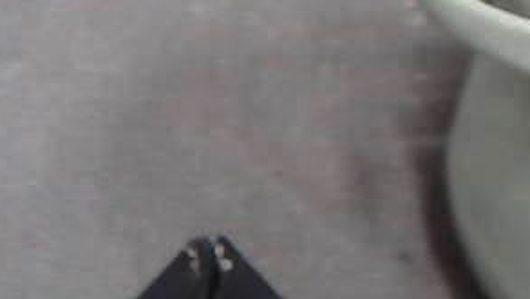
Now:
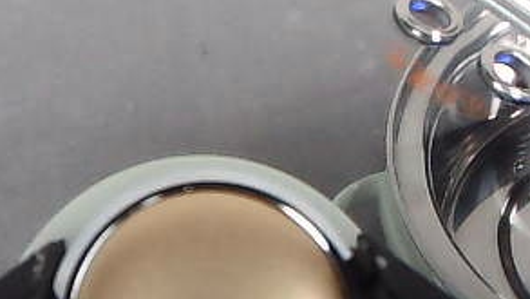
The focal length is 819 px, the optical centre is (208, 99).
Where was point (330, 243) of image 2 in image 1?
moved
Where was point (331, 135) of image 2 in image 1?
[357, 65]
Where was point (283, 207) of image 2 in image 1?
moved
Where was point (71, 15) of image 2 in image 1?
out of view
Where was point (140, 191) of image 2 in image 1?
moved
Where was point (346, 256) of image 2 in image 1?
on the gripper
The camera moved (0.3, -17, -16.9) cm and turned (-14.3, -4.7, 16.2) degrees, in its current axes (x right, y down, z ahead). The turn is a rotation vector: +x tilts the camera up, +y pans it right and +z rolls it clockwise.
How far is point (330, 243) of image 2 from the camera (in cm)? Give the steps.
Match in image 1: it moved, so can't triangulate
Estimated depth: about 11.2 cm
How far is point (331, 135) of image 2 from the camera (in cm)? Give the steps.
Match in image 1: (357, 65)
Lens distortion: small
Without the rotation = (357, 65) rotated by (14.3, 4.7, -16.2) degrees = (390, -200)
Shift in y = -200 - 135 = -335 px
Pixels from centre = -200 - 99 = -299 px
Depth = (focal length * move down - pixels from centre * move ahead) / shift = (819 * (-17) - (-299) * (-16.9)) / (-335) = (-13923 - 5053.1) / (-335) = -18976.1 / (-335) = 56.6 cm
